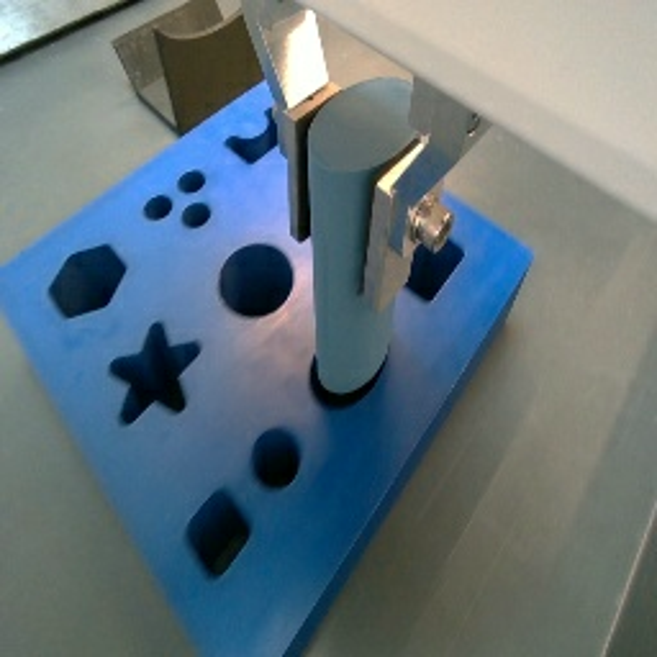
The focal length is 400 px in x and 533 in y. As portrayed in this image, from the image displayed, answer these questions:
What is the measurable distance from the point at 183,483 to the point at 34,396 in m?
0.145

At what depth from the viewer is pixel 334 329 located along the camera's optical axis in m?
0.168

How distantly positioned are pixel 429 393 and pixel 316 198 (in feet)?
0.326

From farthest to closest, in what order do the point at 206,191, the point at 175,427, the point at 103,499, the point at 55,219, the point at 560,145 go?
the point at 55,219 > the point at 206,191 > the point at 103,499 > the point at 175,427 > the point at 560,145

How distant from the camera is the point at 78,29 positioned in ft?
1.564

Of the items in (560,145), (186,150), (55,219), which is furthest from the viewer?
(55,219)

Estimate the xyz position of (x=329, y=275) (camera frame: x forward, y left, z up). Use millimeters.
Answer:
(150, -3, 15)

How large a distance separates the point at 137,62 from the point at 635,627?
49.9 cm

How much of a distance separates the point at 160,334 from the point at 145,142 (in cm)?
21.8

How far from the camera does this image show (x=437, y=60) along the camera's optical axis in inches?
2.76

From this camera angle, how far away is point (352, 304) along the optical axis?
0.158 m

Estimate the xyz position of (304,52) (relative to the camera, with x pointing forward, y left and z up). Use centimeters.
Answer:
(12.9, 0.5, 6.7)

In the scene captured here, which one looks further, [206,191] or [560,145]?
[206,191]

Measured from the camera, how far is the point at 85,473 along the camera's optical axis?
22.9cm

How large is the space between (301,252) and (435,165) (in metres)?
0.139

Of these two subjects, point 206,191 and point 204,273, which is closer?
point 204,273

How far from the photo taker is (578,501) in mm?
220

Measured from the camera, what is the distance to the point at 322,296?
0.160 meters

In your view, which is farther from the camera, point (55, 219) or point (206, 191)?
point (55, 219)

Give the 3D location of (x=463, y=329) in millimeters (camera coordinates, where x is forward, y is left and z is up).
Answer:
(212, -75, 1)

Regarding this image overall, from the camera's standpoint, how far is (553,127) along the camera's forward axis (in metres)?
0.062

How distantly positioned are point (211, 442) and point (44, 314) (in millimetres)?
116

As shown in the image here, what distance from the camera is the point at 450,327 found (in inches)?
8.35
